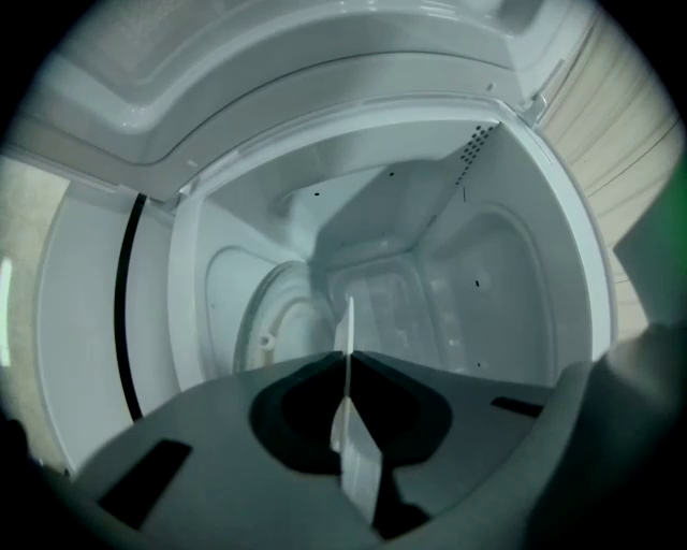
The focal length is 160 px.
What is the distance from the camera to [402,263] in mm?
279

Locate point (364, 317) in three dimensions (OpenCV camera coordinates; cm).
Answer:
(3.3, 8.6, 28.5)

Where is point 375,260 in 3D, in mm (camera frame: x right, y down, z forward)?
(51, -17, 280)

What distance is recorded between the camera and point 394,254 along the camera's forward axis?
0.27 meters

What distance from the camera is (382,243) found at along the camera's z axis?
0.796 ft

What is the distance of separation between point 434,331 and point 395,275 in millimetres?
123

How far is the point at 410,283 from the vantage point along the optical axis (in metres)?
0.28

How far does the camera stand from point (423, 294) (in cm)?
26.8

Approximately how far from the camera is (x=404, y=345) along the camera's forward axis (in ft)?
0.88

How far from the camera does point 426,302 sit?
264 mm

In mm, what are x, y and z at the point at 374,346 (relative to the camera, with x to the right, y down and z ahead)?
(51, 140, 277)

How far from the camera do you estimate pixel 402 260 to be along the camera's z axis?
27.9 cm

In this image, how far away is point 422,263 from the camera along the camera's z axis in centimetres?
25.6
